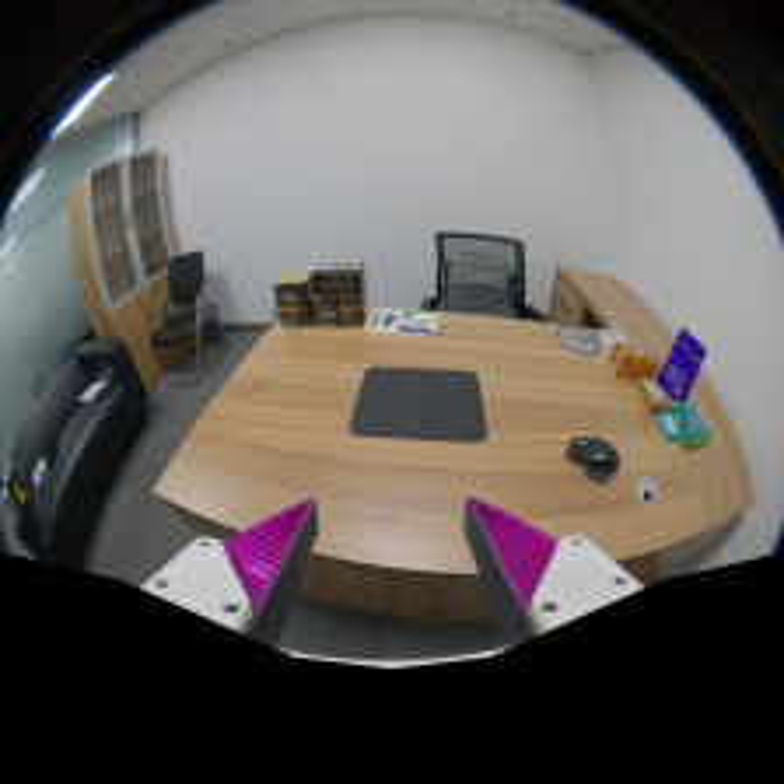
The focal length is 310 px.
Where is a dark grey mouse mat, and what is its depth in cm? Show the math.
Position in the image: (421, 404)
Edges: (355, 404), (481, 404)
Size in pixels = 481 - 355 = 126 px
True size ≈ 25.9 cm
Distance from the camera = focal length * true size / size in pixels = 310 * 25.9 / 126 = 63.7 cm
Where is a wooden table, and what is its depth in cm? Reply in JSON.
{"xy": [316, 449], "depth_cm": 53.6}
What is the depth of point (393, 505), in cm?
45.0
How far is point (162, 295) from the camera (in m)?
1.775
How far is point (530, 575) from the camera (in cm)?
8.3
